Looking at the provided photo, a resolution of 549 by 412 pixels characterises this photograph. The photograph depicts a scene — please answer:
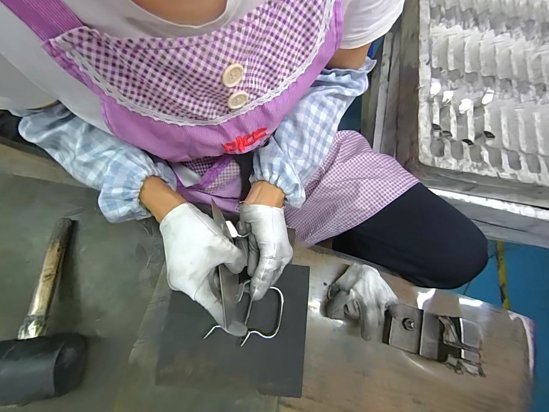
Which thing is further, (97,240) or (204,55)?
(97,240)

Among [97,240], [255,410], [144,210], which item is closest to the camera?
[144,210]

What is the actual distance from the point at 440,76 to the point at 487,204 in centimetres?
27.8

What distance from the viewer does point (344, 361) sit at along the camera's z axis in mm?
371

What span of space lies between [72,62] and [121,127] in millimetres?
63

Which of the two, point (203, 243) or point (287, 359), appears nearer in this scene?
point (203, 243)

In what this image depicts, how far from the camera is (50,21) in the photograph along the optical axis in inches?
6.15

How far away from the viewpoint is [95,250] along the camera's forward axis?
0.397 metres

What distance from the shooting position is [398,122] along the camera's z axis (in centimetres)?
54.7

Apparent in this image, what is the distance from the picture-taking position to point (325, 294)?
0.397 m

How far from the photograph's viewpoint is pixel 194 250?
0.821 feet

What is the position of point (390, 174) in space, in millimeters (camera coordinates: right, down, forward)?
(187, -51, 402)

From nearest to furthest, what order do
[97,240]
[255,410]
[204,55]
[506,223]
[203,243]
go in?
[204,55]
[203,243]
[255,410]
[97,240]
[506,223]

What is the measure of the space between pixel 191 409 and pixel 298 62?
44.2cm

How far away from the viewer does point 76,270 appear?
1.275 ft

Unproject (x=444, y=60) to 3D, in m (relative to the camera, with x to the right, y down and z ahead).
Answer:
(0.367, -0.314, 0.539)

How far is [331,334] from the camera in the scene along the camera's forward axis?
14.92 inches

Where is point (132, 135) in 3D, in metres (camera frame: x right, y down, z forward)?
(-0.139, -0.069, 0.246)

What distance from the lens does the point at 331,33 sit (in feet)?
0.746

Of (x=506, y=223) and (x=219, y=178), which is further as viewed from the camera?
(x=506, y=223)

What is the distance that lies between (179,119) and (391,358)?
42.8 cm

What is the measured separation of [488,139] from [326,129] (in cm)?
35.6

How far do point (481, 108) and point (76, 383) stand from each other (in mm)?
821
